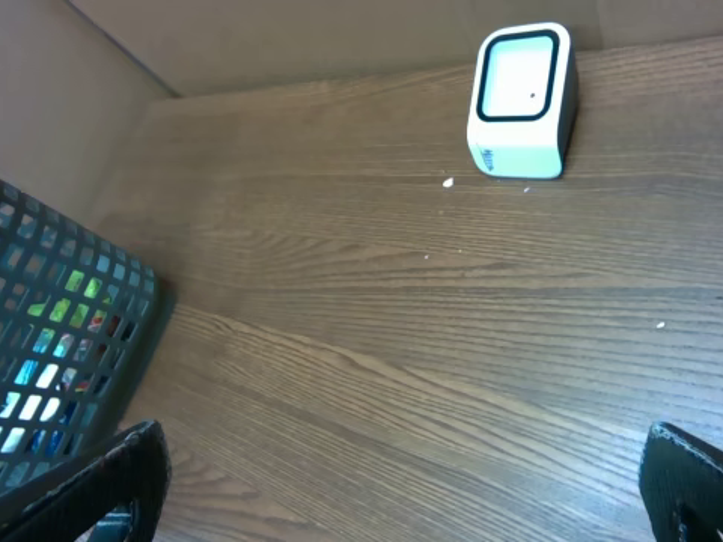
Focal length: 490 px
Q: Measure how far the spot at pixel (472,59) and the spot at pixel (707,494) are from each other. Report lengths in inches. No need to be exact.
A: approximately 24 inches
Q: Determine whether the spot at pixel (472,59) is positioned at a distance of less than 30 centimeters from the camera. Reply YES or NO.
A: NO
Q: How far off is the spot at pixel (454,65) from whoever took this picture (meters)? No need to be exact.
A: approximately 0.60 meters
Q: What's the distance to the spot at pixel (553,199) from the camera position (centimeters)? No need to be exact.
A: approximately 46 centimeters
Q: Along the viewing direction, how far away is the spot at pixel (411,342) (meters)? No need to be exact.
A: approximately 0.48 meters
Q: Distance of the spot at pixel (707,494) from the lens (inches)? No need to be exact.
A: approximately 3 inches
